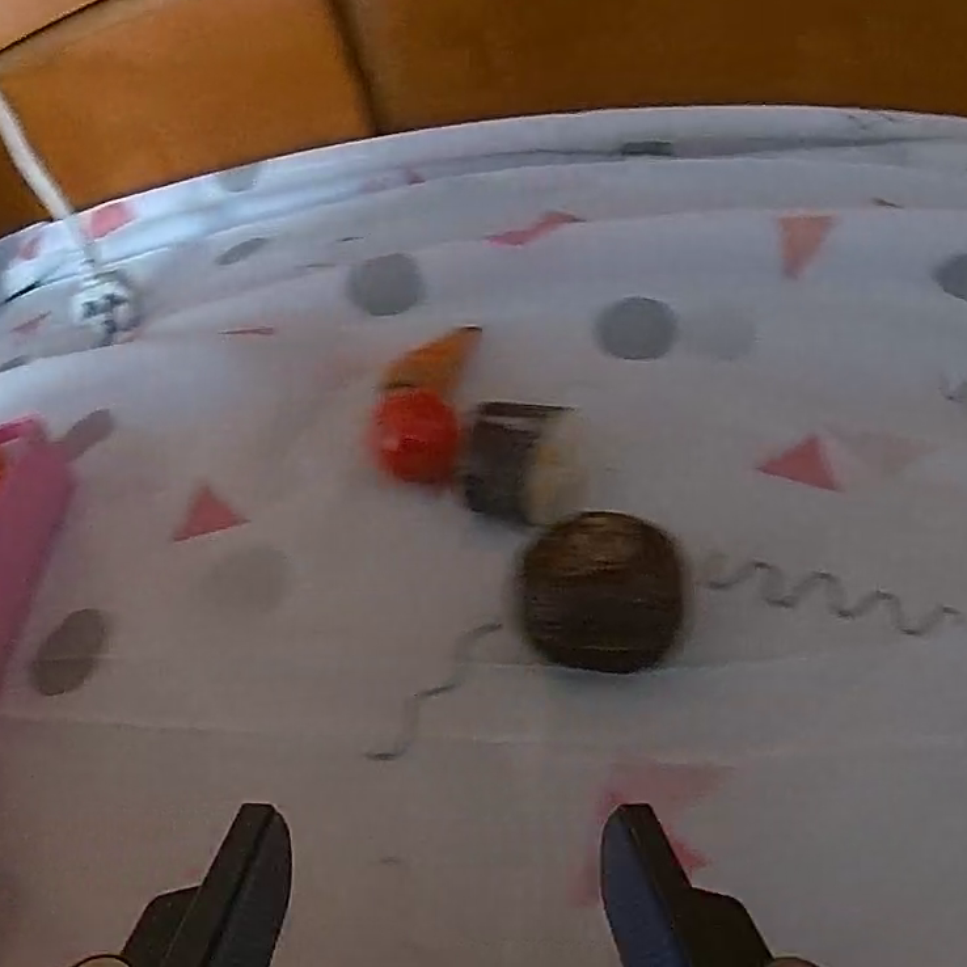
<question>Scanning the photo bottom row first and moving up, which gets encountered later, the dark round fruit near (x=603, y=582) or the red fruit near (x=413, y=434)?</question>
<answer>The red fruit.</answer>
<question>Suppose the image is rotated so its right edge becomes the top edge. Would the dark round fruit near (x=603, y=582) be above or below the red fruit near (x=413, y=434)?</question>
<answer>Above.</answer>
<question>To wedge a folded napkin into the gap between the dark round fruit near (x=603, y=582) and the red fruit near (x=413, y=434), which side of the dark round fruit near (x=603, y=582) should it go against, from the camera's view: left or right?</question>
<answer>Left.</answer>
